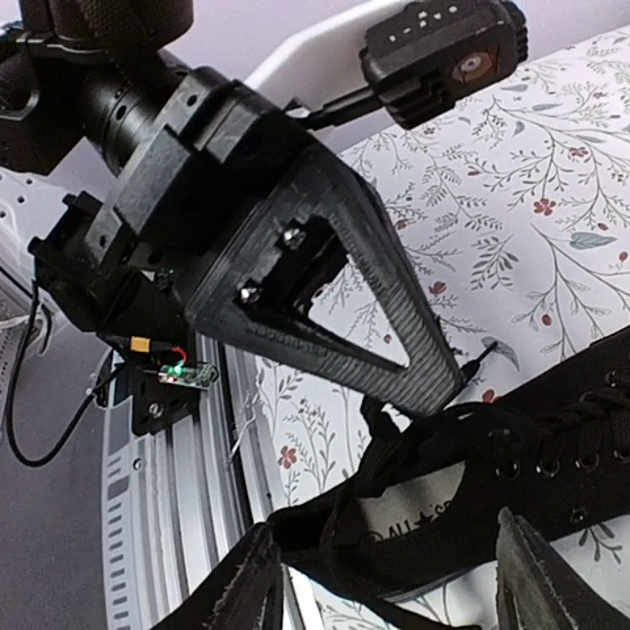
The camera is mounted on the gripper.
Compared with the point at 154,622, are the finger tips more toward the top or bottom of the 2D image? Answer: Top.
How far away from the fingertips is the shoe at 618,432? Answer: ~4.3 inches.
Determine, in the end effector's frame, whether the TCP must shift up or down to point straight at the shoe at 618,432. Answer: Down.
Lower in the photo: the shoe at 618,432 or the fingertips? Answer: The fingertips.
